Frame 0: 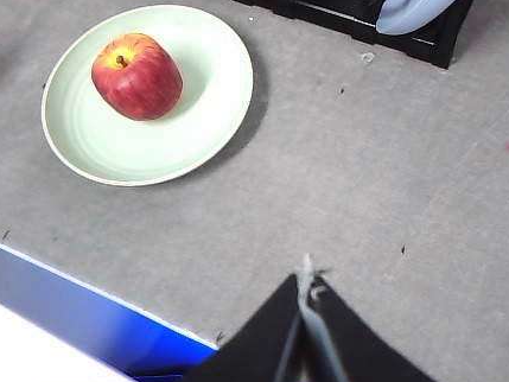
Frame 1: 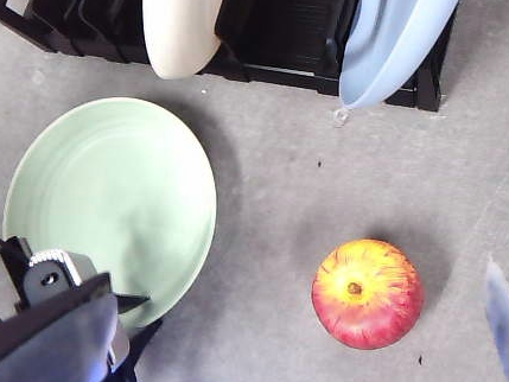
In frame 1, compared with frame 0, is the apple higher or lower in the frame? lower
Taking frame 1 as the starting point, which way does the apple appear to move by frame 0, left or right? left
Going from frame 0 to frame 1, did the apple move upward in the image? no
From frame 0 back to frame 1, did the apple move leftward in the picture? no
